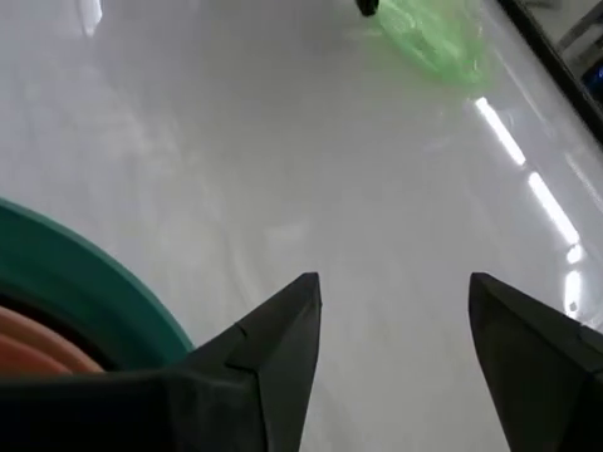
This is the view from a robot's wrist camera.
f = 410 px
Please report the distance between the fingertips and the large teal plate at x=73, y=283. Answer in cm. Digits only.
12.5
